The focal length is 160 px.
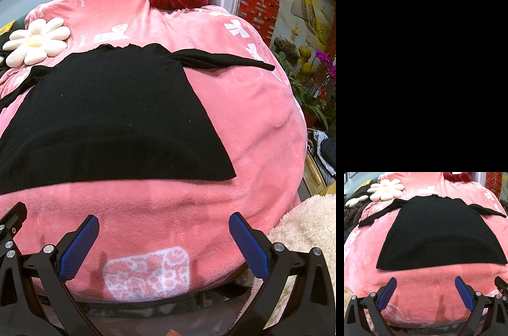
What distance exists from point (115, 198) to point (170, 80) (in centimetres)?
21.4

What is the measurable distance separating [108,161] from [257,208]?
18.3cm

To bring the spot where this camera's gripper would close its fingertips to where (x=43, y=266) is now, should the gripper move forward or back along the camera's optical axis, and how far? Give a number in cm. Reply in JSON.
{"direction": "back", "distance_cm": 8.1}

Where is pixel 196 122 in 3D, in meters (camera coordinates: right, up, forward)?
(0.037, 0.060, 0.201)

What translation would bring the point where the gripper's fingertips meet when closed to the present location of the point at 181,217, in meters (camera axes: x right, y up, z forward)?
(0.014, -0.010, 0.025)

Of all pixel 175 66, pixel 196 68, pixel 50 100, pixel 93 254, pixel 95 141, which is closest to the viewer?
pixel 93 254

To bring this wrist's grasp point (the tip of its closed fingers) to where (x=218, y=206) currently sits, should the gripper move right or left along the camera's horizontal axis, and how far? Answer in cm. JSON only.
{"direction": "right", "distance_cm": 5.5}

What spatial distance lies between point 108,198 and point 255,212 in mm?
169

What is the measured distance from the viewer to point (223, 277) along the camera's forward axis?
13.2cm

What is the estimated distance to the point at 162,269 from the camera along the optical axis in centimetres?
12.8

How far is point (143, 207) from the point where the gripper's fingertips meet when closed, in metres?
0.03

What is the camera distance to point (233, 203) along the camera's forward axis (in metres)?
0.17

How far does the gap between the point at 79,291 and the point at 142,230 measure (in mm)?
98

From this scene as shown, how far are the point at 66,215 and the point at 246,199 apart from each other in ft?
0.68

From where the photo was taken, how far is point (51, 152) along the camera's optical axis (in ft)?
0.54

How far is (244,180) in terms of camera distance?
18.4 cm

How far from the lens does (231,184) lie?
17.9 cm

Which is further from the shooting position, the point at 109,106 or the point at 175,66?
the point at 175,66

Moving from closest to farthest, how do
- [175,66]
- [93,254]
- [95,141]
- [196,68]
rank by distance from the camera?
[93,254] → [95,141] → [175,66] → [196,68]

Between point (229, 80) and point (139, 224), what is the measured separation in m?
0.41

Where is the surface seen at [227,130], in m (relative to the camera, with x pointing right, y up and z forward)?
(0.093, 0.058, 0.231)

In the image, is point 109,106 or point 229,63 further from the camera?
point 229,63

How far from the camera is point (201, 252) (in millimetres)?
139

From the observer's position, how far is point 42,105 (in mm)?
202

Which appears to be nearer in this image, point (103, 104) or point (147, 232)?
point (147, 232)

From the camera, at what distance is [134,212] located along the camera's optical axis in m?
0.15

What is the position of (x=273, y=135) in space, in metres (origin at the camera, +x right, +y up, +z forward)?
(0.197, 0.061, 0.247)
